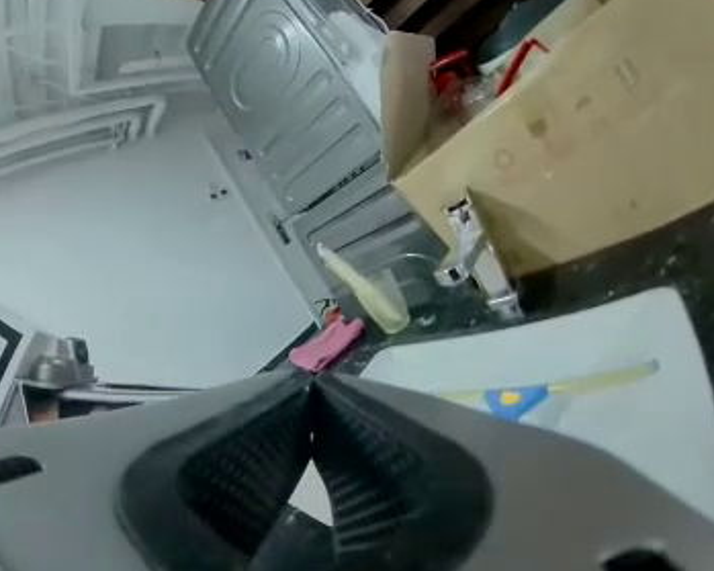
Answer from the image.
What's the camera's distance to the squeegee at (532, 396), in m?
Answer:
0.374 m.
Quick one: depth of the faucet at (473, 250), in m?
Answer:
0.376 m.
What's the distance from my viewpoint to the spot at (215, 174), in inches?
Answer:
93.8 in.
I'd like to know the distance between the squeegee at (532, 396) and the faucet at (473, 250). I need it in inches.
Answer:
7.8 in.
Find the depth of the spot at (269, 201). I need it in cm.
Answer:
271.6 cm.
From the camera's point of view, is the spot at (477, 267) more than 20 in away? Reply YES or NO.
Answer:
NO.
